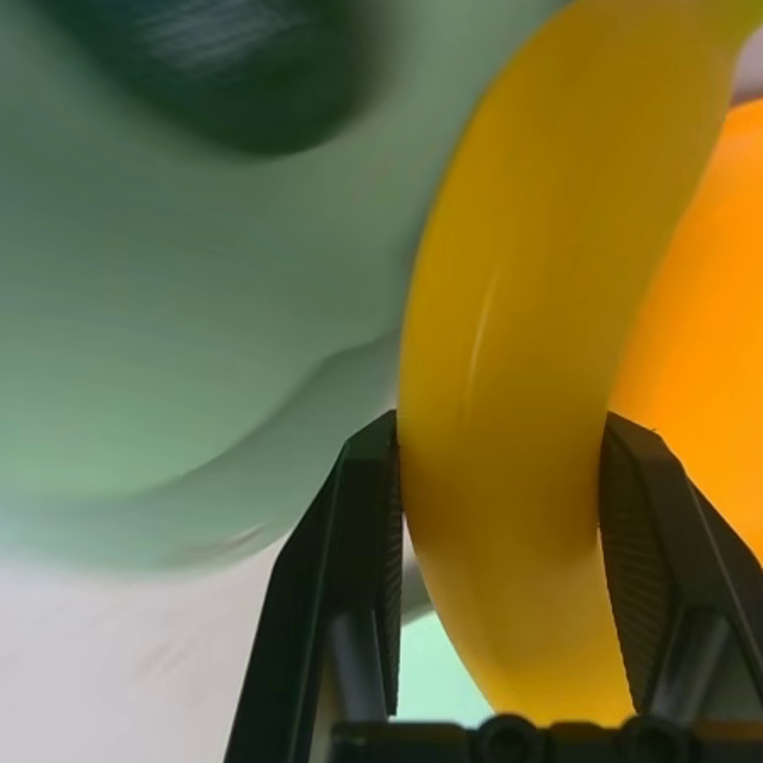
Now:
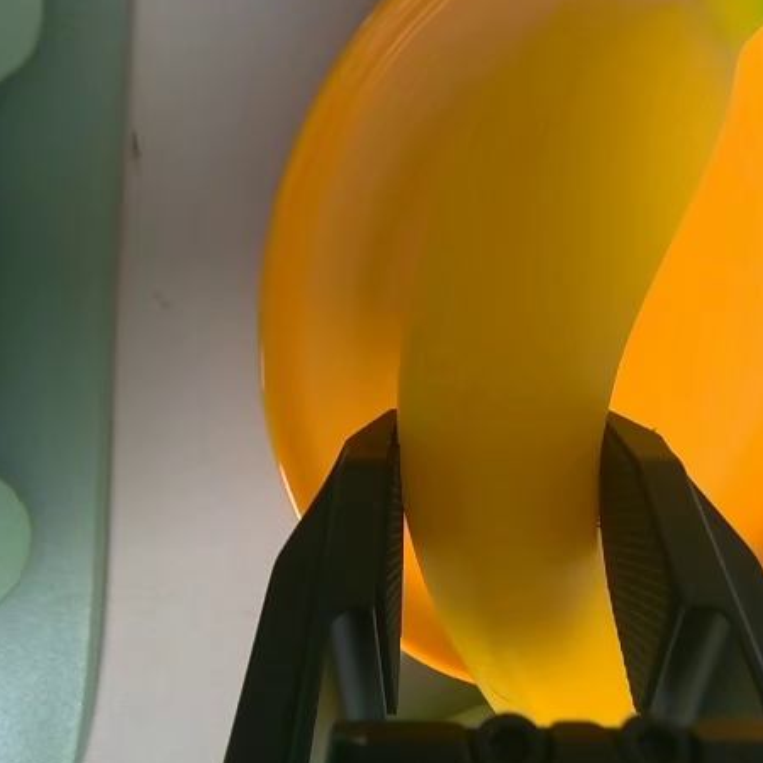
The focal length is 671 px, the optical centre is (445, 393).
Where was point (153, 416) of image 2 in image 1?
hidden
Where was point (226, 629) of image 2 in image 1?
hidden
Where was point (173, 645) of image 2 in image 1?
hidden
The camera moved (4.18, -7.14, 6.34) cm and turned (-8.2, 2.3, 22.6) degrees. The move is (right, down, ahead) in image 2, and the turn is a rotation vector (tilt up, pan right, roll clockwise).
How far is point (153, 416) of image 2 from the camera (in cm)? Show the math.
Match in image 1: hidden, so can't triangulate
Depth by eye: about 14.5 cm
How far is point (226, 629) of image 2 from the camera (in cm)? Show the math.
Match in image 1: hidden, so can't triangulate
Depth by eye: about 16.0 cm
